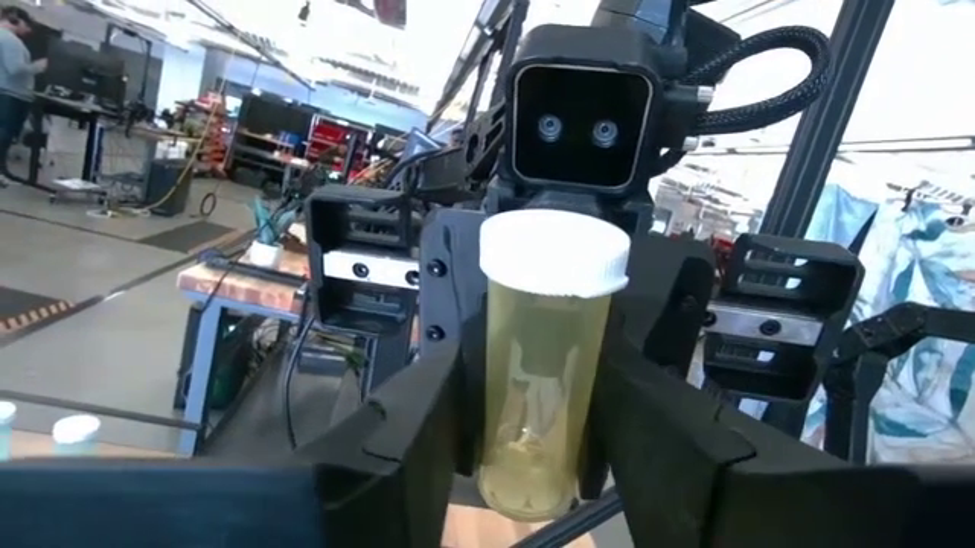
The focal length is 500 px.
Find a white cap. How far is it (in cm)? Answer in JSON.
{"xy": [553, 251], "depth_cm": 8.6}
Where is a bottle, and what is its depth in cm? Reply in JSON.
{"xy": [76, 428], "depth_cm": 36.4}
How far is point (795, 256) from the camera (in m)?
0.174
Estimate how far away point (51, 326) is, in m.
2.420
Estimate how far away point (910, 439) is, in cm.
204.4
